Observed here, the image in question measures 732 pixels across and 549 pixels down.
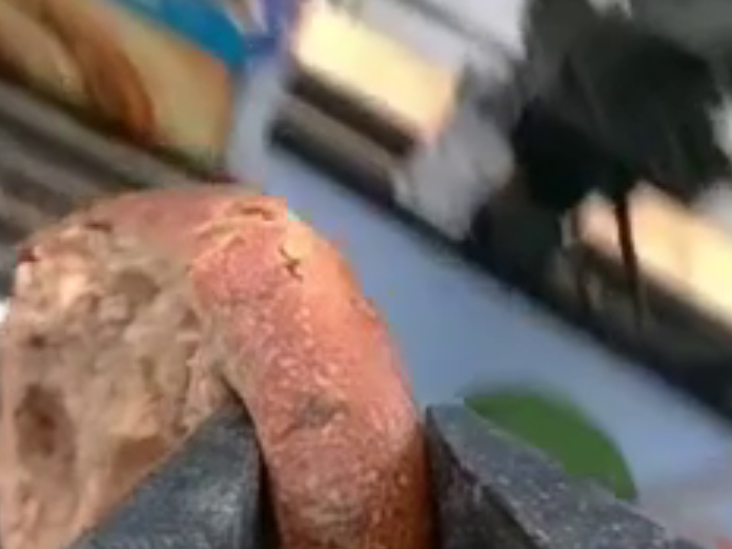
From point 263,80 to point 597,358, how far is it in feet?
1.247

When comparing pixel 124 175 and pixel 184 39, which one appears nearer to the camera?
pixel 184 39

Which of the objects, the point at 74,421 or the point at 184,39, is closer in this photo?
the point at 74,421

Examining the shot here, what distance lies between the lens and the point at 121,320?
13.2 centimetres

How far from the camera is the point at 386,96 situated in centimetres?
71.5

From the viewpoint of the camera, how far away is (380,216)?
65.3 centimetres

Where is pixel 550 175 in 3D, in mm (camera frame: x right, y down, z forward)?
(109, -60, 628)

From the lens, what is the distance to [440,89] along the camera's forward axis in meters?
0.744

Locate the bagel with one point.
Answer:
[336, 418]

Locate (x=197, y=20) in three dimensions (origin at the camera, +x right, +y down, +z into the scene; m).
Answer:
(-0.049, -0.074, 0.292)

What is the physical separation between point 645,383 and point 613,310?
0.157 feet

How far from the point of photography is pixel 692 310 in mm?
671

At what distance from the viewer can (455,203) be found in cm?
65.5

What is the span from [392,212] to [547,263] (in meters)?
0.101

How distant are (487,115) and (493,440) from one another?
2.102ft

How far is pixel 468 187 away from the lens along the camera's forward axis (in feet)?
2.184

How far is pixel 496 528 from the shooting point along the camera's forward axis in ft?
0.283

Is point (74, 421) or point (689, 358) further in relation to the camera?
point (689, 358)
